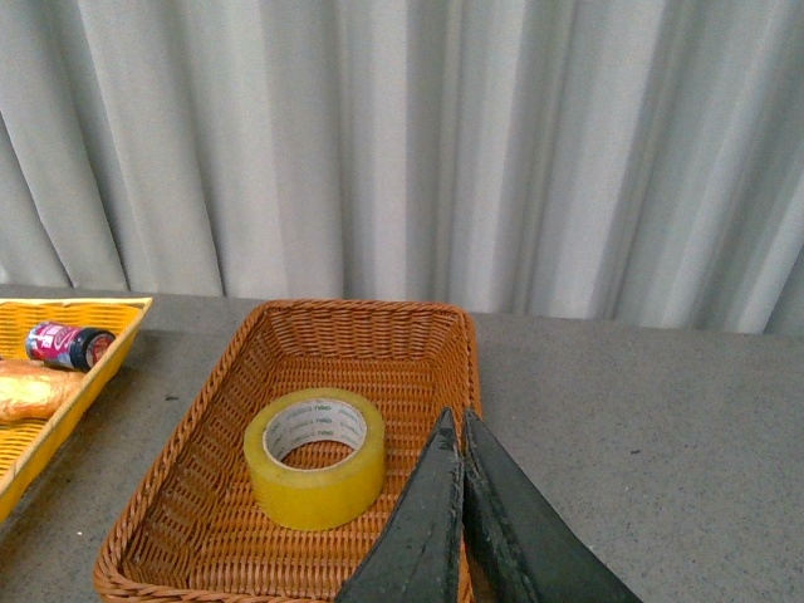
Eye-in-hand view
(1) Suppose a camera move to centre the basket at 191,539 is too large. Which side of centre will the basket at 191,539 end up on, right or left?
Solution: Right
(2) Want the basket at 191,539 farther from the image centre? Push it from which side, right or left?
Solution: Right
